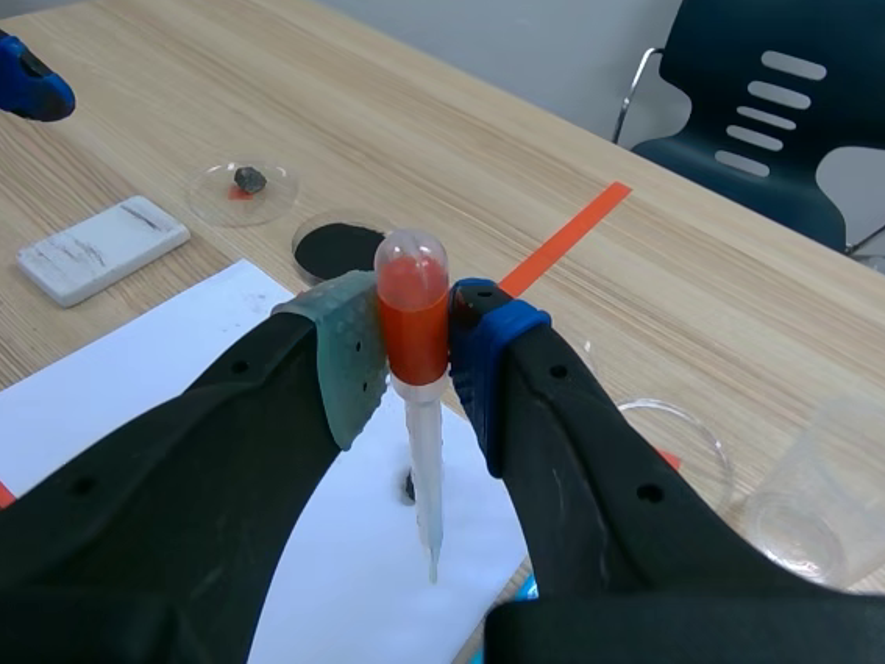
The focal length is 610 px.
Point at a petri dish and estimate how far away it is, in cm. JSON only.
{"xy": [217, 202], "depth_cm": 51.8}
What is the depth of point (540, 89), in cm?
130.1
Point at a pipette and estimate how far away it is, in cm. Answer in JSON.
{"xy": [411, 261], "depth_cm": 11.0}
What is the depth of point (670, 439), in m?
0.412
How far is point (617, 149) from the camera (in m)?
0.667
